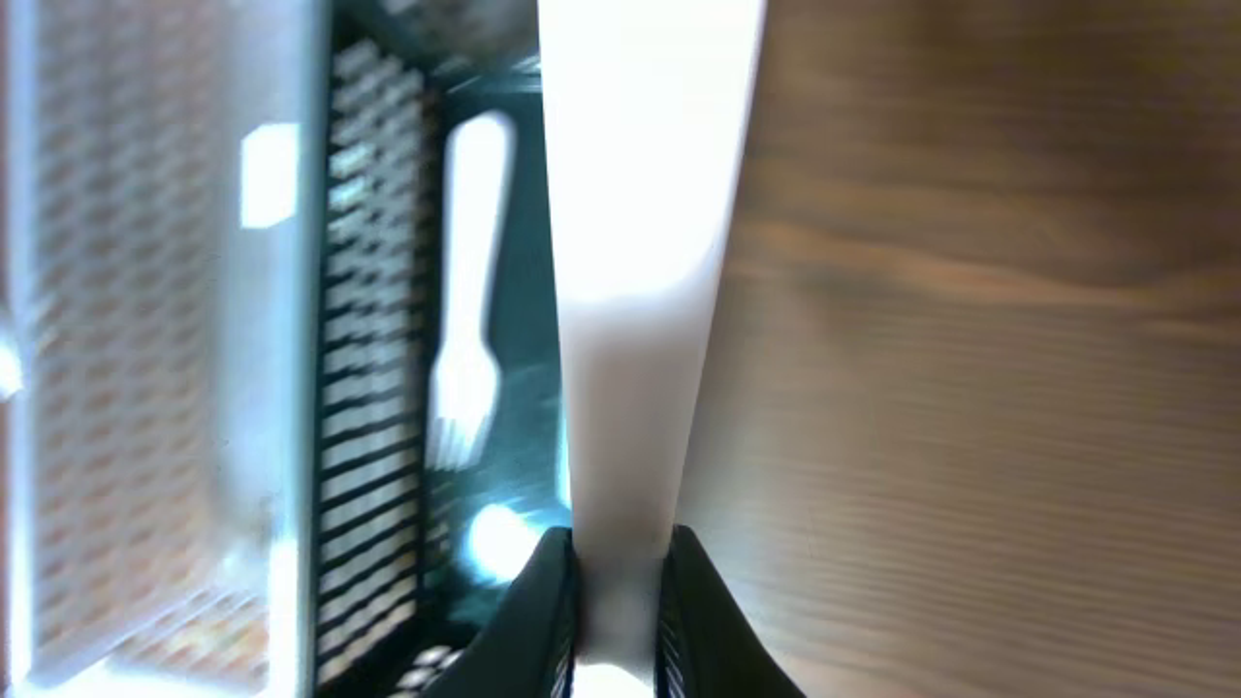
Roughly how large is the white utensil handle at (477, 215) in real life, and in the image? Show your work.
Real size ≈ 10.1 cm
Edge pixels: (472, 339), (482, 114)
Size in the image = sqrt((482 - 472)^2 + (339 - 114)^2) = 225 px
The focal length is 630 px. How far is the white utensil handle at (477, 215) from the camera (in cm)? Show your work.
Depth = focal length * real size / size in the image = 630 * 10.1 / 225 = 28.3 cm
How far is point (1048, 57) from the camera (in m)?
0.254
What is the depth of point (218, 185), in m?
0.307
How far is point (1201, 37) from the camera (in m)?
0.245
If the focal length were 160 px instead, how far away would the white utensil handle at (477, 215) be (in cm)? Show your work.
Depth = focal length * real size / size in the image = 160 * 10.1 / 225 = 7.2 cm
